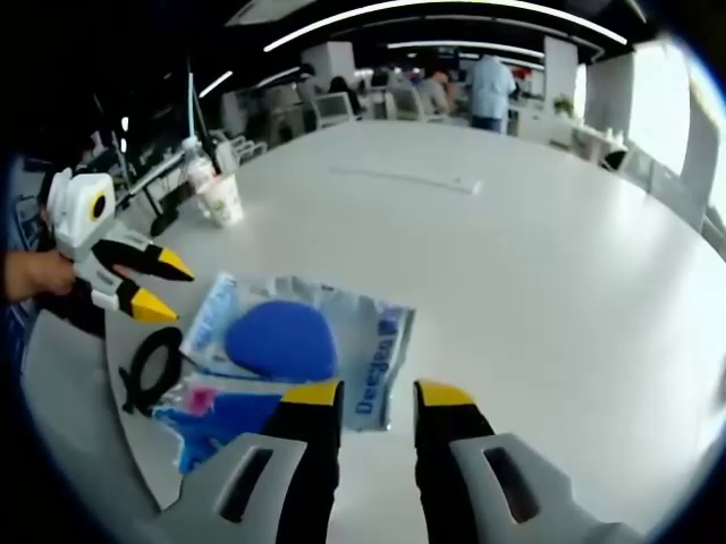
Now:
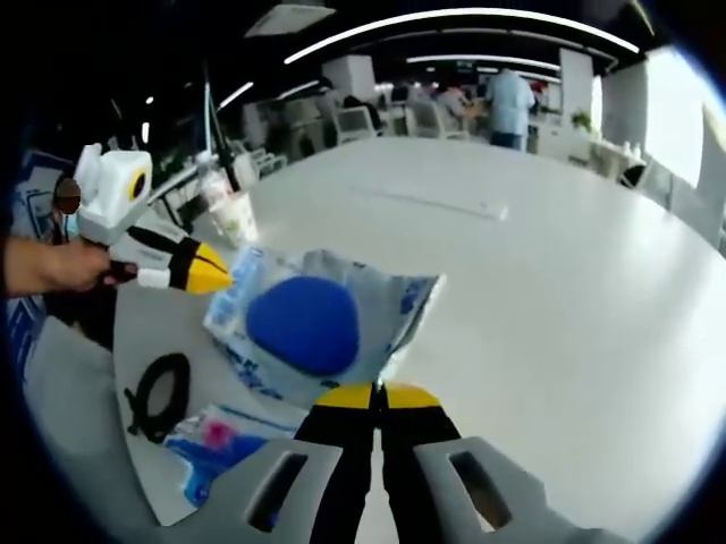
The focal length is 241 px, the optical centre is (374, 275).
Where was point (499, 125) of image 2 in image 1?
[478, 109]
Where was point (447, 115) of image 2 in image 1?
[427, 99]
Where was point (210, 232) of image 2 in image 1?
[195, 216]
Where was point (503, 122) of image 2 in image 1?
[482, 107]
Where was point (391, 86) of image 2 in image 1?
[371, 72]
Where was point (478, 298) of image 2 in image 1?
[451, 258]
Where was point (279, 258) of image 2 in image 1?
moved
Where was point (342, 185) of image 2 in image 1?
[322, 165]
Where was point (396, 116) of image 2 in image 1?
[376, 101]
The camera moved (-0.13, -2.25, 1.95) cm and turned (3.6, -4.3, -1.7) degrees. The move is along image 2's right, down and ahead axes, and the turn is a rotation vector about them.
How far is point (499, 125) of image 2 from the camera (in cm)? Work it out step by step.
Same point in image 1: (478, 109)
Lens distortion: too large to triangulate
Depth by eye ~ 183.0 cm
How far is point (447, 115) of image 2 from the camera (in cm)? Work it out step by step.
Same point in image 1: (427, 99)
Lens distortion: too large to triangulate
Depth by eye ~ 178.6 cm
